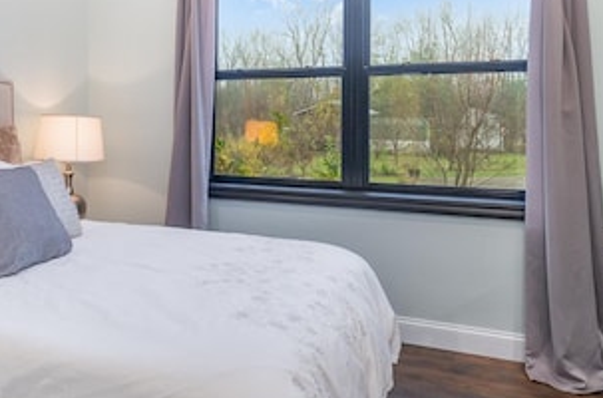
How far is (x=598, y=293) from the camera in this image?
294cm

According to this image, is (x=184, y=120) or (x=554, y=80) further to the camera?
(x=184, y=120)

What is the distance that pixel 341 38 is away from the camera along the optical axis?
10.8ft

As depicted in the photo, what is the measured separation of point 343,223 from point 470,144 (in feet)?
2.75

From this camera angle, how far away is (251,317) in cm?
154

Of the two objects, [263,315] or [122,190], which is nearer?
[263,315]

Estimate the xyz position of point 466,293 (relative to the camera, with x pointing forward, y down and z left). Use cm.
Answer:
(318, 48, -85)

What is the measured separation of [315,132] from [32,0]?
196cm

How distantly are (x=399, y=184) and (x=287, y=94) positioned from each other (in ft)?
2.86

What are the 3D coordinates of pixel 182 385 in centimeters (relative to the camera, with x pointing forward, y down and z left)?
(119, 39, 26)

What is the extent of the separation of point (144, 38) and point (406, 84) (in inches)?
69.1

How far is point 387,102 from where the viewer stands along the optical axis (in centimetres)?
326

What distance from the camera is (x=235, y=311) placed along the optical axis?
62.1 inches

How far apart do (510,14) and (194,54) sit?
5.91 ft

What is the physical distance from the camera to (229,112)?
140 inches

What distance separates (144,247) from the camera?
7.26ft

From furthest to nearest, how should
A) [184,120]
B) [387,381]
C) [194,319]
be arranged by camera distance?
[184,120] → [387,381] → [194,319]

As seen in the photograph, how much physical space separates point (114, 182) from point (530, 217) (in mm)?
2557

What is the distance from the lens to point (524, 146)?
310 centimetres

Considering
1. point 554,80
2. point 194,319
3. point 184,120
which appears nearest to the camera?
point 194,319

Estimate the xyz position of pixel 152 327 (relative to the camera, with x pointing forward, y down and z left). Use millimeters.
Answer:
(1416, 325, 393)

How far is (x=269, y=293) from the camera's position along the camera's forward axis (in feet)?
5.73

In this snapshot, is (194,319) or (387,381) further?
(387,381)
